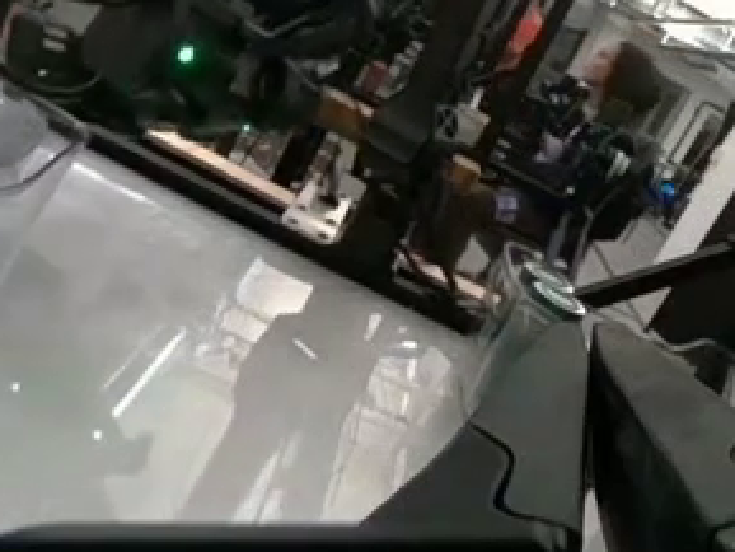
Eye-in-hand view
the point at <583, 365> depth from viewpoint: 8.7 centimeters
depth reading for the point at <535, 454>: 6.8 centimeters
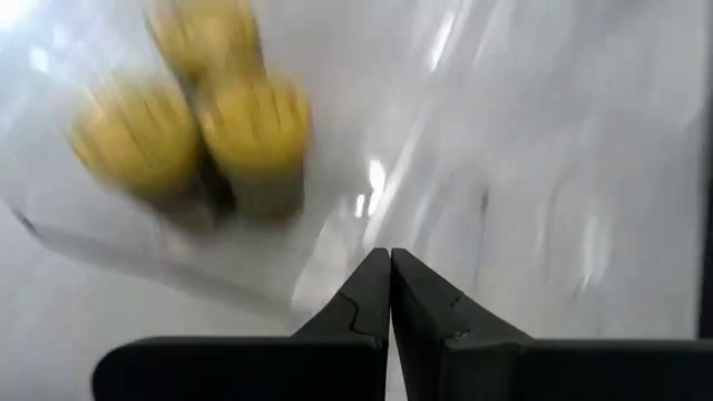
the point at <98, 233> depth from viewpoint: 24.0 centimeters
depth reading for the point at <70, 168>: 25.0 centimeters
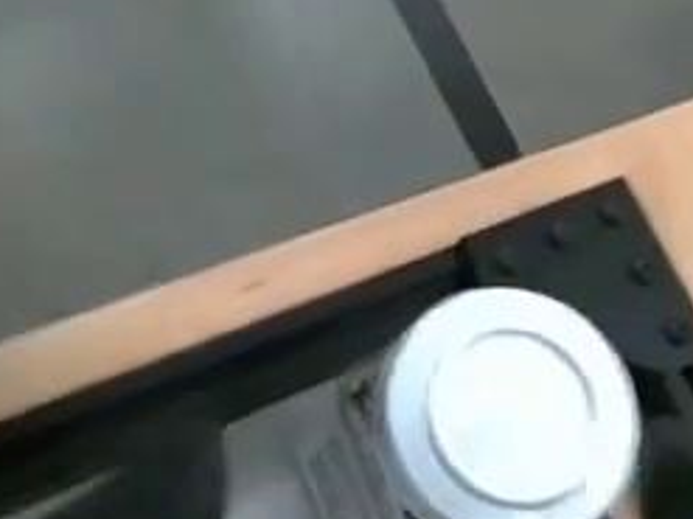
the point at <150, 251> depth from viewpoint: 111.4 centimeters
depth reading for the point at <324, 517>: 23.4 centimeters
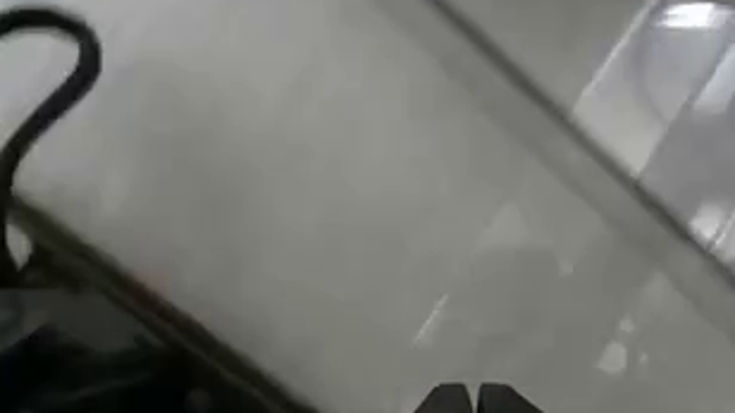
the point at <263, 158> depth from viewpoint: 23.6 centimeters
depth reading for the point at <662, 165>: 21.7 centimeters
